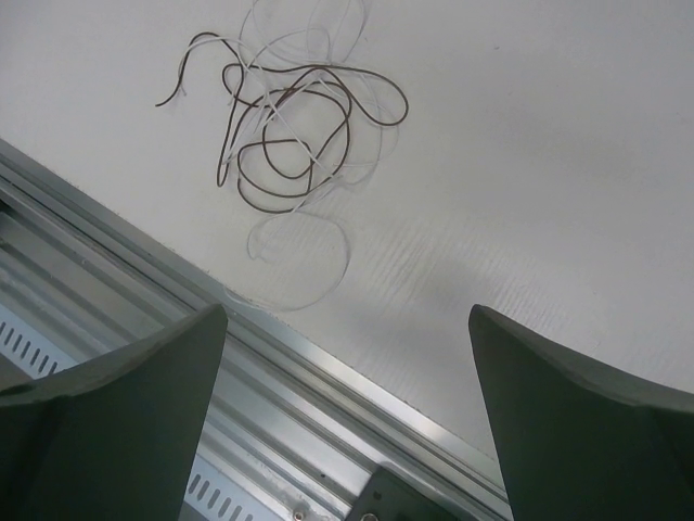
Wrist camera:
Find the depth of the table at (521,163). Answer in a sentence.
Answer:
In this image, the depth of the table at (521,163) is roughly 29.9 cm.
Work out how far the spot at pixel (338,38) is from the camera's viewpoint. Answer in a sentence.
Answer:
Along the camera's viewing axis, the spot at pixel (338,38) is 33.0 cm out.
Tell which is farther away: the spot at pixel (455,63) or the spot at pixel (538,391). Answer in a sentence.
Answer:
Between the spot at pixel (455,63) and the spot at pixel (538,391), the object deeper in the scene is the spot at pixel (455,63).
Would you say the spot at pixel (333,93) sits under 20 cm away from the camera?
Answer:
No.
